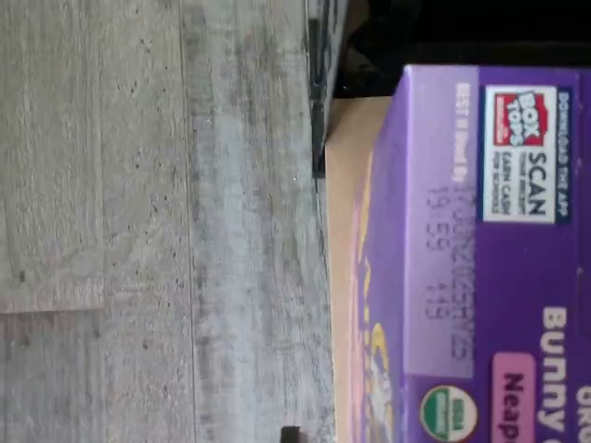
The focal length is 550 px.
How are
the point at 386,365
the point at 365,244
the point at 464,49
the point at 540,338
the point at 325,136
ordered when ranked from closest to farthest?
the point at 540,338
the point at 386,365
the point at 365,244
the point at 464,49
the point at 325,136

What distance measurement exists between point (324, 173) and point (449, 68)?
26.4 cm

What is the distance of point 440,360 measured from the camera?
99 millimetres

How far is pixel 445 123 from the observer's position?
10.2 cm

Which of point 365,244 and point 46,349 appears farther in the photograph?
point 46,349

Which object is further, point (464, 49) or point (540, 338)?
point (464, 49)

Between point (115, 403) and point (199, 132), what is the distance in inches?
7.36

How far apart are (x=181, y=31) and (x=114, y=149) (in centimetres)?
9.3

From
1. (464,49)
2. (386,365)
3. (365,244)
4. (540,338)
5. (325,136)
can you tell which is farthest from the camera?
(325,136)

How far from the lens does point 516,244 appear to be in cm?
9.9

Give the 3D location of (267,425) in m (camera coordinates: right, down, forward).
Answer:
(-0.024, 0.126, 0.365)

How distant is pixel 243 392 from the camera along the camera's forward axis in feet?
1.203

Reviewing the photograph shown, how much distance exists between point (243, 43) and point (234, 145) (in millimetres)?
71

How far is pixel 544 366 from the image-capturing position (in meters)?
0.098

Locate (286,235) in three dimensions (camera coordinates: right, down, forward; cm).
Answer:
(-1.1, 0.3, 37.6)

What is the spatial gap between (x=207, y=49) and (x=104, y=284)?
174mm

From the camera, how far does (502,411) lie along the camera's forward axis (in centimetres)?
9.8

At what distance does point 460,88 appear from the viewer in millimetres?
102

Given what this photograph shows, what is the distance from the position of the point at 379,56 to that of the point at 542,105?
0.162 metres

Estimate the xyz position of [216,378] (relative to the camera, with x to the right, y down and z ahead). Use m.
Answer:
(-0.057, 0.097, 0.367)

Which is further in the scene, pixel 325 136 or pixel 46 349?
pixel 46 349

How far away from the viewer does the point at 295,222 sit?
0.377 metres

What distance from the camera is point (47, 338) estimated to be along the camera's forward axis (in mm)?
367
